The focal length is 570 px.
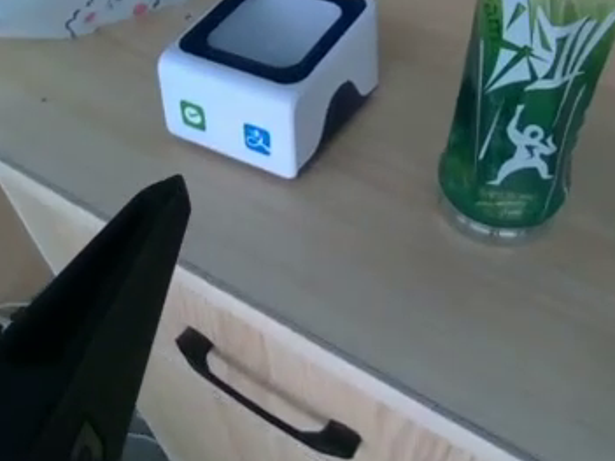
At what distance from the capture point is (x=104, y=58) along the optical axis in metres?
0.484

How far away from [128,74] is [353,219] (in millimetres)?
235

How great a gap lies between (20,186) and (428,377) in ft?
0.943

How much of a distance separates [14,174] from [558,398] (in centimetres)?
35.9

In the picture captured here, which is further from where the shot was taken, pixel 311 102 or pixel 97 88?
pixel 97 88

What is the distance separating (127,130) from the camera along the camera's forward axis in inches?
16.60

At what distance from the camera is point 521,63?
9.10 inches

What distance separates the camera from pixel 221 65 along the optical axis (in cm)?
33.4

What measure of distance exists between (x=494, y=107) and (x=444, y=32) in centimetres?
25.3

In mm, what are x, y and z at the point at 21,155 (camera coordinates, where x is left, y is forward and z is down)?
(193, 415, -52)

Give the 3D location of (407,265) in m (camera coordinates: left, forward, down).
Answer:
(-0.057, 0.324, 0.020)

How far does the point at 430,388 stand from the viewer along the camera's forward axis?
277 mm

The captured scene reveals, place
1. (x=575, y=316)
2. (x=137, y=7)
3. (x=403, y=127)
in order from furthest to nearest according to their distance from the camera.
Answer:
(x=137, y=7), (x=403, y=127), (x=575, y=316)

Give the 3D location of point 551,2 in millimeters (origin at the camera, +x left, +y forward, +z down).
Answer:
(-93, 207, -87)

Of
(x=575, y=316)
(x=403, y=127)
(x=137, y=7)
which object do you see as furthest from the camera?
(x=137, y=7)

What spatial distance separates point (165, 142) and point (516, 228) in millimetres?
243

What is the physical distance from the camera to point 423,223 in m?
0.343

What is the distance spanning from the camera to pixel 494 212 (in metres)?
0.300

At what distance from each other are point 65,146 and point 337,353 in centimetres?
24.9

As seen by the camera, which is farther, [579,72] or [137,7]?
[137,7]

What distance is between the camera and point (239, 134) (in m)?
0.352

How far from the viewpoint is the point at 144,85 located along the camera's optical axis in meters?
0.456

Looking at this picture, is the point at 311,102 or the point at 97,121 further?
the point at 97,121
